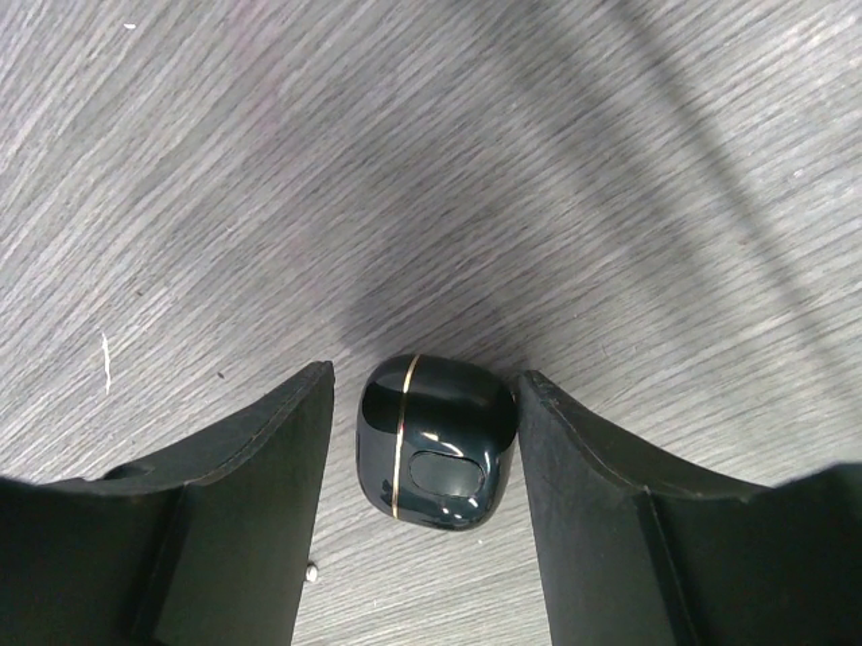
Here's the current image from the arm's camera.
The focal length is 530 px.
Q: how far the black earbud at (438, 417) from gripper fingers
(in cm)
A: Something like 1.5cm.
